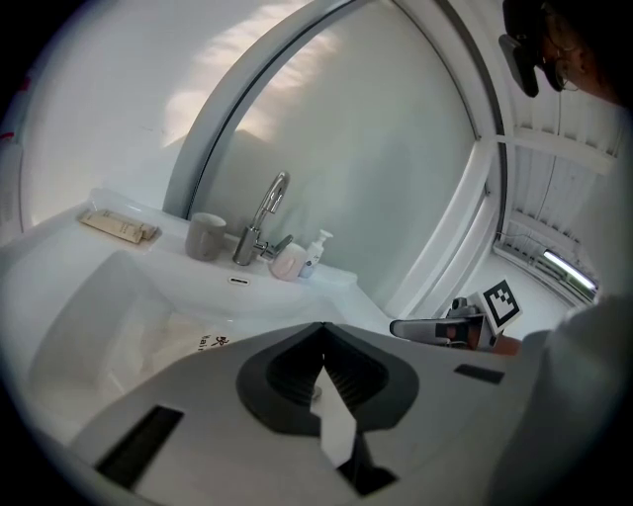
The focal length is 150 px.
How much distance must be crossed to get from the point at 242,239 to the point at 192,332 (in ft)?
0.840

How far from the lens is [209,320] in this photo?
0.308 metres

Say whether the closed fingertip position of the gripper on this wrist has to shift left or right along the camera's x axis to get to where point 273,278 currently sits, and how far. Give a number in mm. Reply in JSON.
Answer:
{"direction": "left", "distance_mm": 135}

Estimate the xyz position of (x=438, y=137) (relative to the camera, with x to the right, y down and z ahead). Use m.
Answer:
(0.801, -0.766, 0.691)

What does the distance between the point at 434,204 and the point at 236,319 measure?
138.8cm

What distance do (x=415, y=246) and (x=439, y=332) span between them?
1130mm

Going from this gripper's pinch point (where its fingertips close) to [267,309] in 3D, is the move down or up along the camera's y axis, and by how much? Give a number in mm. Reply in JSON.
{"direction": "down", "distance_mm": 117}

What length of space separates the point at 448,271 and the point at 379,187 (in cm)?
192.2

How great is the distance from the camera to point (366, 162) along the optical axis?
1.978ft

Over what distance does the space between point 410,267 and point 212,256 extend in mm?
1390

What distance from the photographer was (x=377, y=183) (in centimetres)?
67.3

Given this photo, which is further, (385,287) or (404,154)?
(385,287)

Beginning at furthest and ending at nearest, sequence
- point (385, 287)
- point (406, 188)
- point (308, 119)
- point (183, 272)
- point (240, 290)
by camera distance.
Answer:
point (385, 287), point (406, 188), point (308, 119), point (240, 290), point (183, 272)

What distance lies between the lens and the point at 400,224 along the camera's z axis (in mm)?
875

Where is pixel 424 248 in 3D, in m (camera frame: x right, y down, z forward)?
(0.937, -0.027, 1.165)

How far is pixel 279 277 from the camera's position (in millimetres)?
406

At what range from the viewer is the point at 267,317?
0.412 m

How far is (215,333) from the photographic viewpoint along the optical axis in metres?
0.287

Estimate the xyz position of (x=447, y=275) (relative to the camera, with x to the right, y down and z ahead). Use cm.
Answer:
(180.2, 33.4, 170.5)

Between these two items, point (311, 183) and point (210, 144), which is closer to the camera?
point (210, 144)

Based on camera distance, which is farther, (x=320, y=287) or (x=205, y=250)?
(x=320, y=287)

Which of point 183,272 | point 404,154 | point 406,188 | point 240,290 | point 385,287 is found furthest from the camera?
point 385,287

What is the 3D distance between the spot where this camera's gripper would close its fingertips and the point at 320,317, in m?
0.403

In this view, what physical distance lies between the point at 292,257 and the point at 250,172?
342mm

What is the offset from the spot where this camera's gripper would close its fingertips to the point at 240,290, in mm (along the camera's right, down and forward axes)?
(-212, 47, 245)

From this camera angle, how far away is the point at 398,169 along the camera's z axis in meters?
0.683

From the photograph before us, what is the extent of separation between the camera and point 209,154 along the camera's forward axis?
1.232 feet
